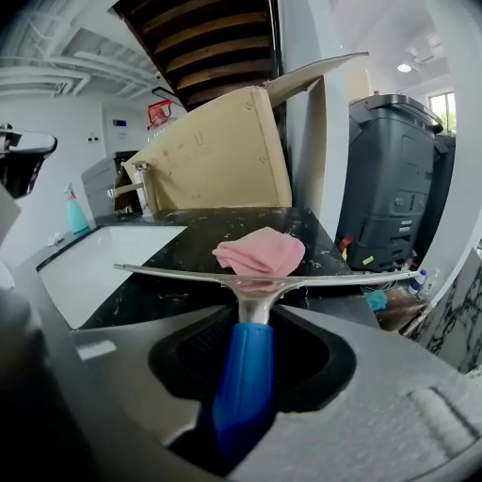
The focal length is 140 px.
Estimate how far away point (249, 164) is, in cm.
31.9
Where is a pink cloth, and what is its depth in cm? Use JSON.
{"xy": [265, 251], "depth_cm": 16.3}
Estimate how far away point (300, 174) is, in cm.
100.3
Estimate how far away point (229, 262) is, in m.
0.165
